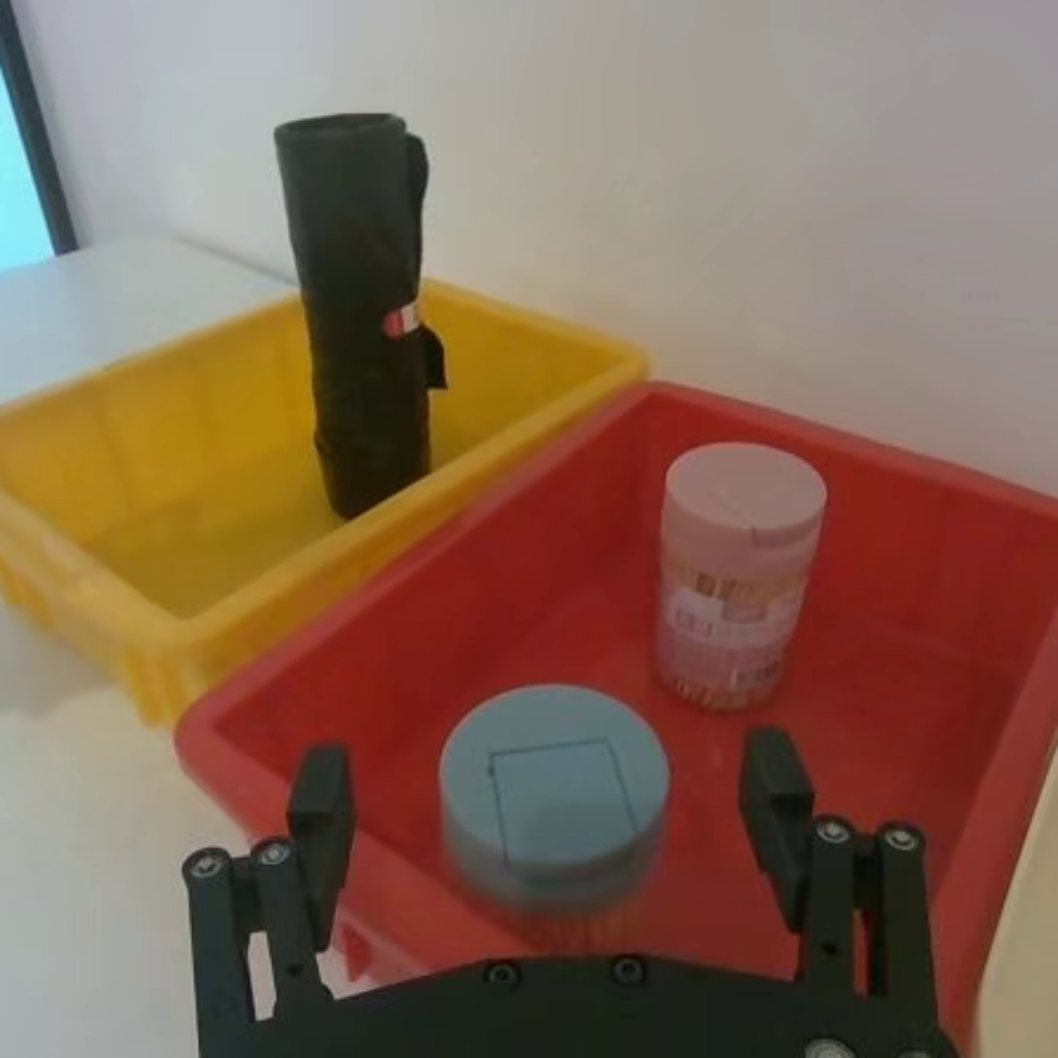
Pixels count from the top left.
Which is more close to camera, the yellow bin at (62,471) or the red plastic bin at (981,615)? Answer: the red plastic bin
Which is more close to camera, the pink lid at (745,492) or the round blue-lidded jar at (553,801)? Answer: the round blue-lidded jar
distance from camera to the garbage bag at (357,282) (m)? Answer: 0.340 m
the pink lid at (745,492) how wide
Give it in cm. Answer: 4.7 cm
